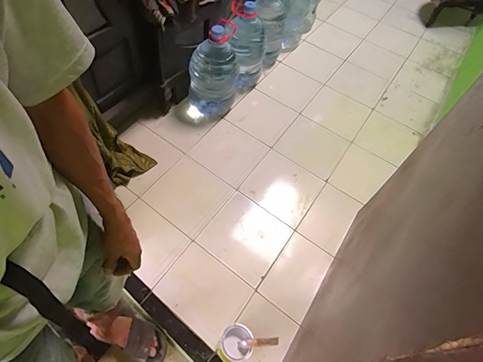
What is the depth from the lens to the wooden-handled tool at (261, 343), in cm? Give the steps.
Edges: (238, 347), (279, 339)
Real span across the view ≈ 12.9 cm
Span in the image = sqrt((279 - 238)^2 + (347 - 339)^2) = 42 px
Focal length ≈ 330 px
Depth = focal length * real span / span in the image = 330 * 12.9 / 42 = 101.4 cm
